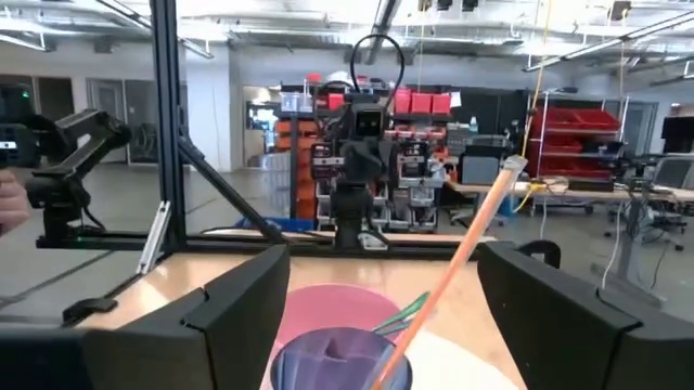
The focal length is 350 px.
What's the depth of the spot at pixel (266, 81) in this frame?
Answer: About 494.6 cm
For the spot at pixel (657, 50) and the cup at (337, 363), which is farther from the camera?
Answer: The spot at pixel (657, 50)
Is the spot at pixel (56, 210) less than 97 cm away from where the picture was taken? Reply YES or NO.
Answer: YES
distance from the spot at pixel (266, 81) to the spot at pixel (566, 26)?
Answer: About 389.5 cm
